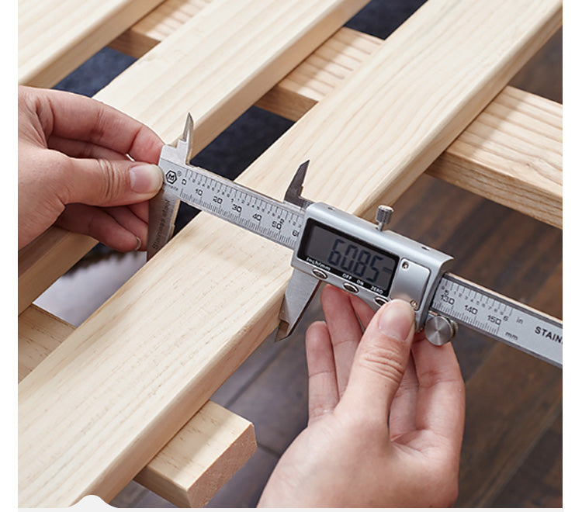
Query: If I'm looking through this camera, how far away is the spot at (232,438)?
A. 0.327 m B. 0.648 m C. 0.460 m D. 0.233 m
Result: C.
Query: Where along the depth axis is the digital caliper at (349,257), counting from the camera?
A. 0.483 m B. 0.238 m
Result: A.
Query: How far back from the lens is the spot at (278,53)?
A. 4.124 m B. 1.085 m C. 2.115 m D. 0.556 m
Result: D.
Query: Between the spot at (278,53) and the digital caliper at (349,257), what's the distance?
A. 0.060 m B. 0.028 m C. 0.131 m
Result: C.
